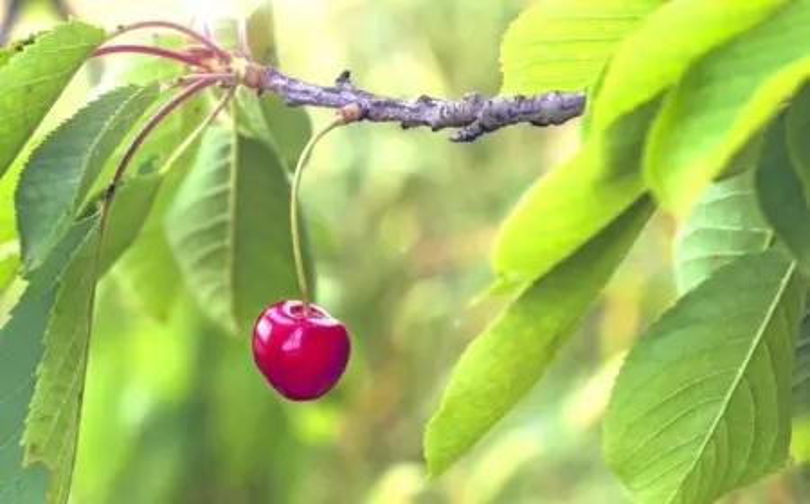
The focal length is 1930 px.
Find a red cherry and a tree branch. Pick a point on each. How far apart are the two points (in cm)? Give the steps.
Red cherry: pixel (301, 350), depth ~ 45.7 cm
Tree branch: pixel (429, 107), depth ~ 41.9 cm
Offset in the image plane ~ 6.2 cm
Depth offset = 45.7 - 41.9 = 3.8 cm
Distance = sqrt(offset in the image plane**2 + depth offset**2) = sqrt(6.2**2 + 3.8**2) = 7.3 cm
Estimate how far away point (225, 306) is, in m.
0.573
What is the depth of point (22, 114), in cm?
39.5
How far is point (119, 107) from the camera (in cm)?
41.0
